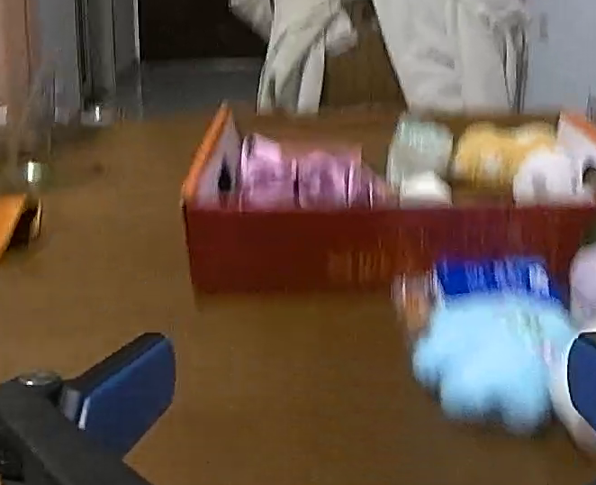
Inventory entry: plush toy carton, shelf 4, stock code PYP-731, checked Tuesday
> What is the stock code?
PYP-731
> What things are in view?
Open box, shiny pink items, soft-looking items, blue packet, table, gripper
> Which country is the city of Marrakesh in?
Morocco
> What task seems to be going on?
The gripper seems to be sorting small items into or out of a box.
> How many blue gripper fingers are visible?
Two
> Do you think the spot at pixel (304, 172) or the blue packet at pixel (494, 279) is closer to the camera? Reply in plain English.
Between the blue packet at pixel (494, 279) and the spot at pixel (304, 172), the nearer to the camera turns out to be the blue packet.
